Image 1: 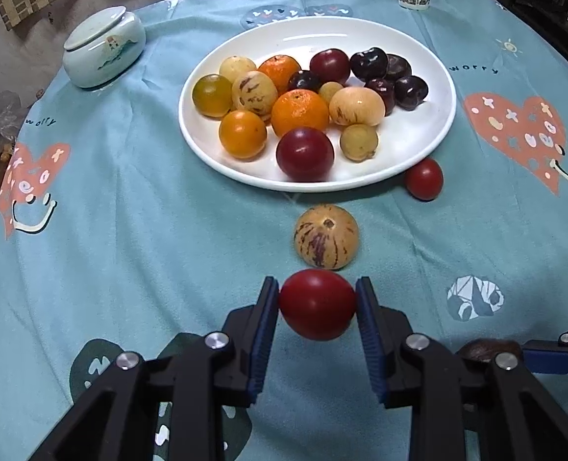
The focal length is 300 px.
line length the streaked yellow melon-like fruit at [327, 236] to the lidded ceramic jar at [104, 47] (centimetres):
37.9
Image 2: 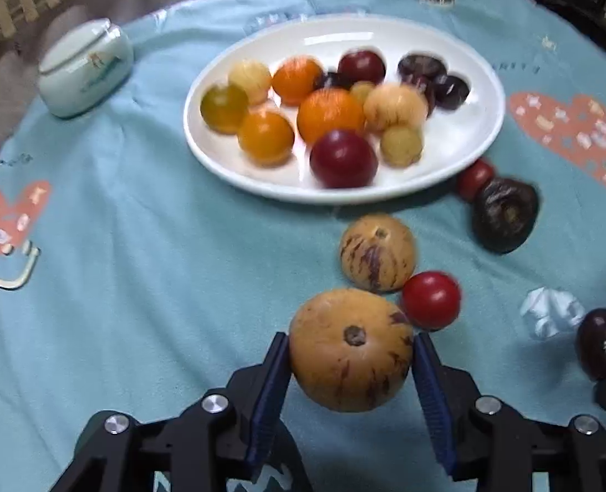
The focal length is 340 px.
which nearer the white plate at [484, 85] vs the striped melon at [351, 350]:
striped melon
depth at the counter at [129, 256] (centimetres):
21.4
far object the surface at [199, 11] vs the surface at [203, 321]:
surface at [199, 11]
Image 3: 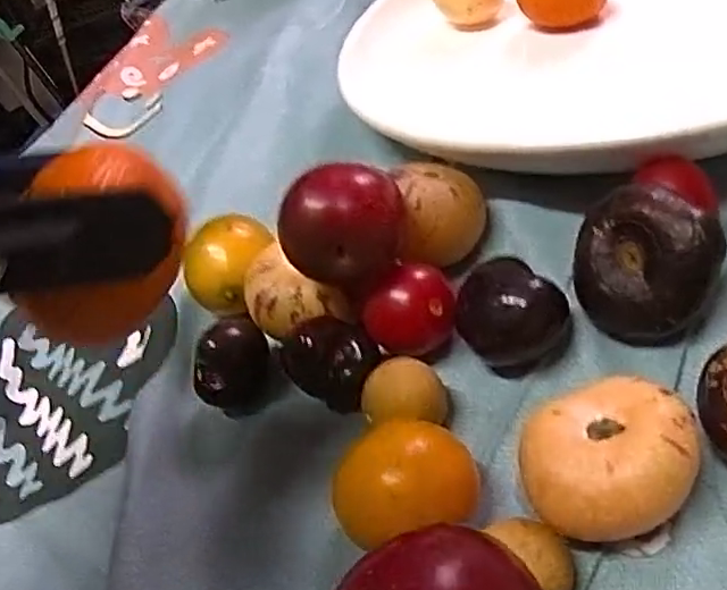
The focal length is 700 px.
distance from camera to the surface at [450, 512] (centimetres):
16.4
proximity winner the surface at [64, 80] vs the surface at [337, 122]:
surface at [337, 122]
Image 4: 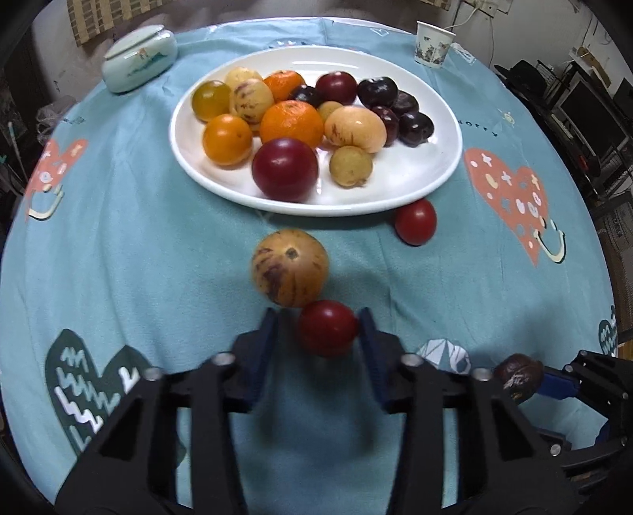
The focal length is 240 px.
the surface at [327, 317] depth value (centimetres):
11.2
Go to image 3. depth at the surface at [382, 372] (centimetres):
20.2
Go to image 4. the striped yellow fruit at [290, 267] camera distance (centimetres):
11.4
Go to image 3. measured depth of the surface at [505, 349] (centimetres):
19.8
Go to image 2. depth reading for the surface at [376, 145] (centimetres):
22.8
